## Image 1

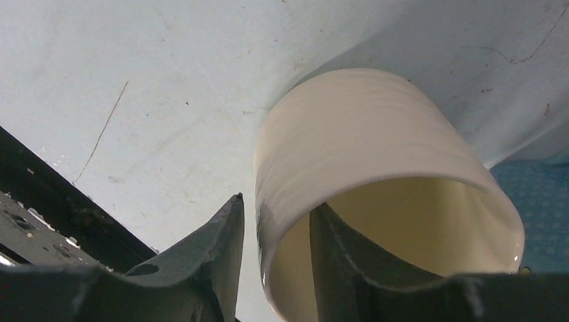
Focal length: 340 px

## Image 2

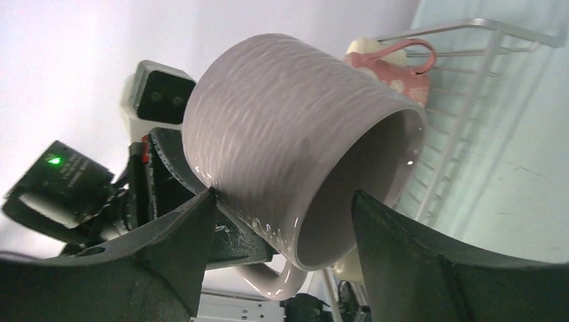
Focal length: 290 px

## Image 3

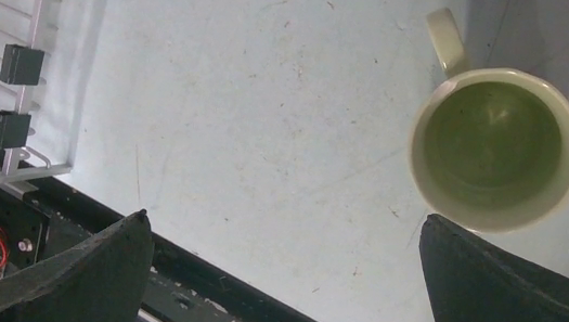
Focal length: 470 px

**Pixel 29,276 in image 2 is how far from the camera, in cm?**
Approximately 4.3 cm.

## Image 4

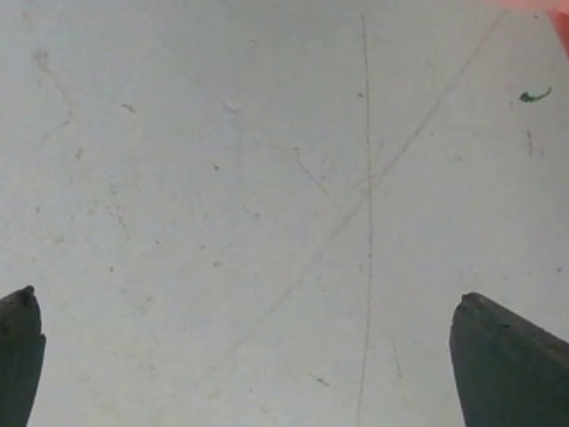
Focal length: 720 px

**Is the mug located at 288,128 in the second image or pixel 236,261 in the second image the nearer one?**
The mug located at 288,128 in the second image.

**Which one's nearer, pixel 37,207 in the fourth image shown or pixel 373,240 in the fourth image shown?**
Pixel 373,240 in the fourth image shown.

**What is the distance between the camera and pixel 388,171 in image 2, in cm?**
Approximately 15.7 cm.

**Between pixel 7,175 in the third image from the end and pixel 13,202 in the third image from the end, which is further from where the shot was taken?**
Pixel 7,175 in the third image from the end.

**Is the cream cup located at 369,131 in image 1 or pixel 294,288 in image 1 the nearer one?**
The cream cup located at 369,131 in image 1.

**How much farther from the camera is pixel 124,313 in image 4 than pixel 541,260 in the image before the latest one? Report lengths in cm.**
5.3 cm.

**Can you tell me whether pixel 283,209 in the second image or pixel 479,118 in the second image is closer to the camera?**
Pixel 283,209 in the second image.

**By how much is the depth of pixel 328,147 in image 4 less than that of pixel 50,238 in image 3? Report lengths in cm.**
16.8 cm.

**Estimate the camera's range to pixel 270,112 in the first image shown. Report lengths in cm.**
Approximately 17.7 cm.

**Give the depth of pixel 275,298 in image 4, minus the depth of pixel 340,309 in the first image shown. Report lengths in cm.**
27.0 cm.

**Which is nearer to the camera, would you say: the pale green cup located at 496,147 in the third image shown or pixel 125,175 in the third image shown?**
The pale green cup located at 496,147 in the third image shown.

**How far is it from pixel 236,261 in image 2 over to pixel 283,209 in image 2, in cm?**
Approximately 7.1 cm.

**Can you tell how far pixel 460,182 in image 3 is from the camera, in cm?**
Approximately 32.4 cm.

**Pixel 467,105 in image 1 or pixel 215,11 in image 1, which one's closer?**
Pixel 215,11 in image 1.

